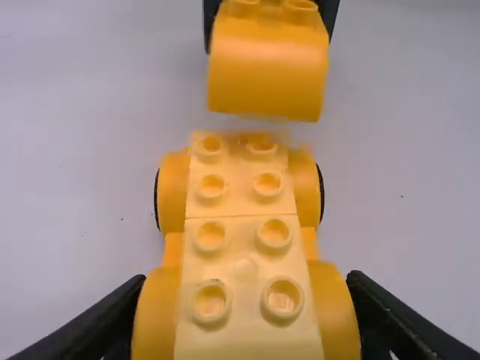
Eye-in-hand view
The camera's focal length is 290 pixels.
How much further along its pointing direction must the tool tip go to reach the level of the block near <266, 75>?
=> roughly 1.6 centimeters
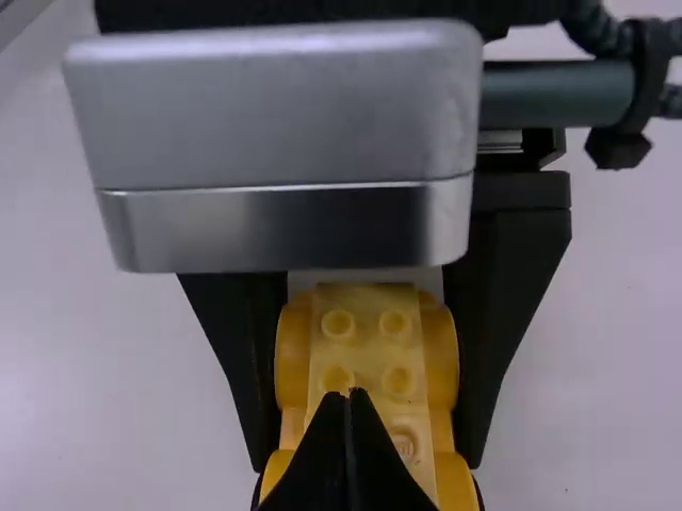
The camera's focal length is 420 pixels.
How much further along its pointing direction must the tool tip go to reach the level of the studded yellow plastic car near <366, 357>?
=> roughly 1.3 centimeters
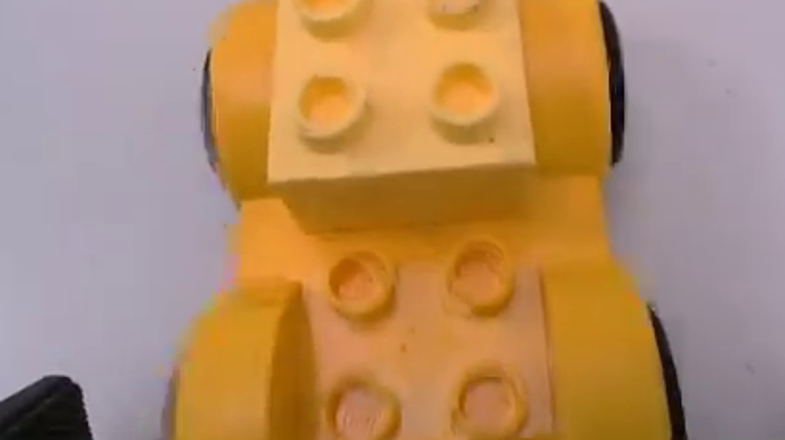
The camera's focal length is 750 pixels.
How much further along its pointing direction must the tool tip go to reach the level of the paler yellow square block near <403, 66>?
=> roughly 1.9 centimeters
